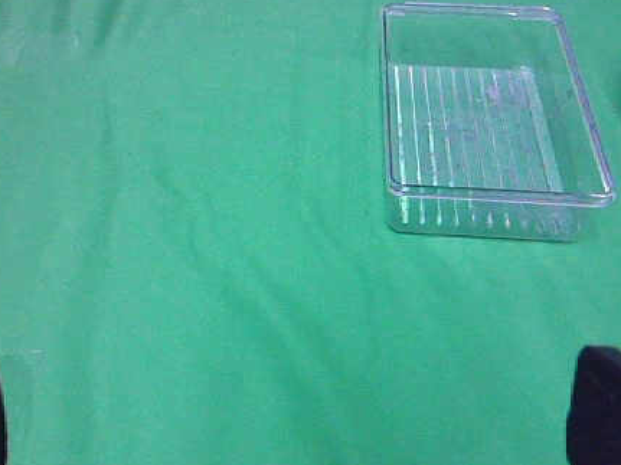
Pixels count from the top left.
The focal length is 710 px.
<question>I need to know: is the spot at pixel (232,462) over 16 centimeters from the camera? (yes/no)</question>
<answer>yes</answer>
<question>If I drew a straight line from the spot at pixel (48,213) to the spot at pixel (337,451), how long would it be?</question>
<answer>Best guess: 23.9 centimeters.</answer>
<question>How much distance lies between the spot at pixel (568,310) and the spot at pixel (82,15), point to point?</question>
<answer>Estimated: 44.4 centimeters.</answer>
<question>Work out how far the spot at pixel (617,6) is from the spot at pixel (232,462).</question>
<answer>roughly 51.3 centimeters</answer>
<question>Which lies at a shorter distance from the camera: the spot at pixel (48,213) or the spot at pixel (82,15)?</question>
<answer>Looks like the spot at pixel (48,213).</answer>
<question>Would the spot at pixel (568,310) be farther from the viewpoint than the spot at pixel (617,6)? (yes/no)</question>
<answer>no</answer>
<question>Answer this for the image: the spot at pixel (450,251) closer to the camera than the spot at pixel (337,451)? (yes/no)</question>
<answer>no</answer>
